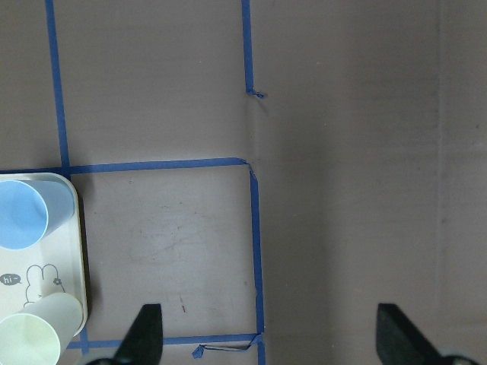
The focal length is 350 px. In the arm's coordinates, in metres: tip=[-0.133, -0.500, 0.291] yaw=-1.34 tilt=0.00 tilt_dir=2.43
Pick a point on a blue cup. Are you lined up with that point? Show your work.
Blue cup: pixel (36, 207)
Going straight down, the gripper lands at: (256, 203)
Offset right in the picture ≈ -0.287 m
Offset up in the picture ≈ -0.001 m
Picture right, in the arm's axes = (cos(yaw), sin(yaw)) = (cos(-1.34), sin(-1.34)) = (0.229, -0.973)
Picture up, in the arm's axes = (-sin(yaw), cos(yaw)) = (0.973, 0.229)
Move = offset right × picture right + offset up × picture up = -0.287 × (0.229, -0.973) + (-0.001) × (0.973, 0.229) = (-0.067, 0.279) m
New position = tip + move = (-0.133, -0.500) + (-0.067, 0.279) = (-0.200, -0.221) m
Distance to move = √((-0.067)² + 0.279²) = 0.287 m
Lined up (within 0.02 m)? 0.287 ≥ 0.02, so no
